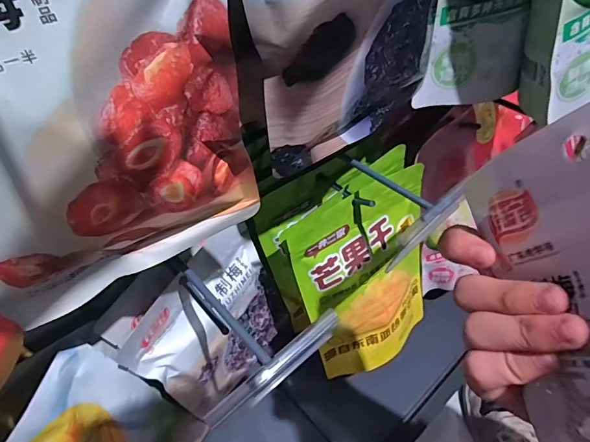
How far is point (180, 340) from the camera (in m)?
0.407
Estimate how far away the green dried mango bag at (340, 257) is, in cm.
44.1
